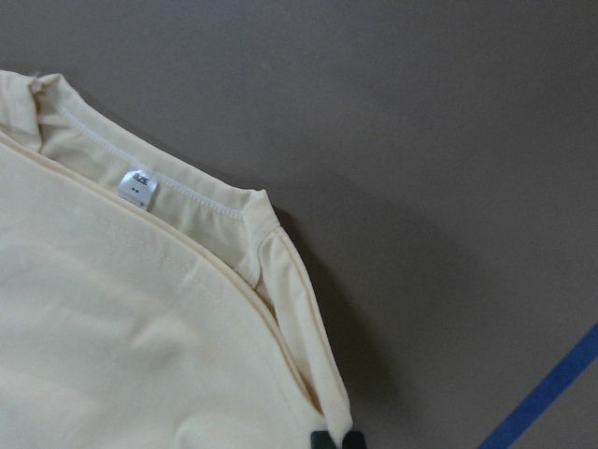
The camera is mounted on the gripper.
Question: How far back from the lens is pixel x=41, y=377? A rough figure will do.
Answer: 10 in

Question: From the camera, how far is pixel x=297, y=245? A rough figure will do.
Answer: 9 in

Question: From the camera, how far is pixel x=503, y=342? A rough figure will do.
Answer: 8 in

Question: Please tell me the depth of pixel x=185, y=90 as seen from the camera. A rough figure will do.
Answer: 9 in

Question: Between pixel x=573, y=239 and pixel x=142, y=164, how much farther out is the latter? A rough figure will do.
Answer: 2 in

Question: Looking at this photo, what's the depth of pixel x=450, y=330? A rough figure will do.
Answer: 8 in

